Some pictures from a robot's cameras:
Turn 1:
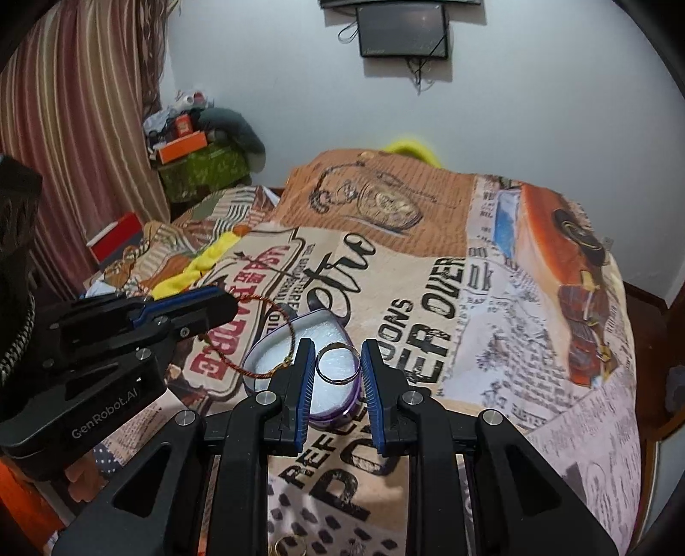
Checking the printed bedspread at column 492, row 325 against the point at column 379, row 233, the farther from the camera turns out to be the point at column 379, row 233.
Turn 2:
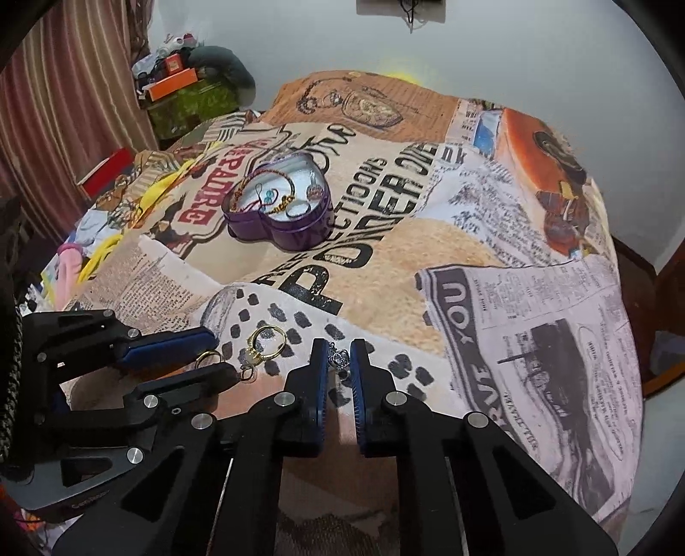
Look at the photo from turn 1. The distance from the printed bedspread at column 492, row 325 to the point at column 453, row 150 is 1.13 m.
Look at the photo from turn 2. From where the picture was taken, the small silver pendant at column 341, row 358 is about 0.13 m away.
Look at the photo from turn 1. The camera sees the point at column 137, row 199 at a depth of 1.31 m.
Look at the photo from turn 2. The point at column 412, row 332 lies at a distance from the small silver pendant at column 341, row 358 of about 0.04 m.
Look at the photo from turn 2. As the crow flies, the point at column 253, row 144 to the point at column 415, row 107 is 0.40 m.
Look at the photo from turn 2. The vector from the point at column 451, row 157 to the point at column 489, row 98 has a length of 1.06 m.
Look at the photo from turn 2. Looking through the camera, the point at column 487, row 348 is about 0.14 m away.
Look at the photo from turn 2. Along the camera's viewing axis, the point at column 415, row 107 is 0.50 m out.
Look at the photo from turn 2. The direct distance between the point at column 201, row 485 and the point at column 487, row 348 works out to 0.16 m.
